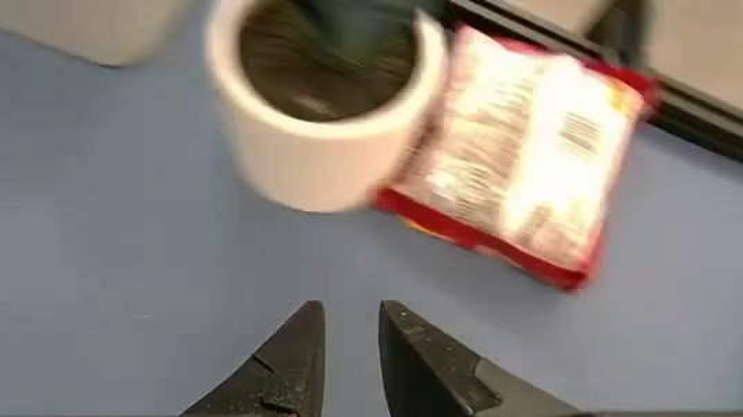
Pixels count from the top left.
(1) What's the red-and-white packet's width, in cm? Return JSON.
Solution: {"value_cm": 9.1}
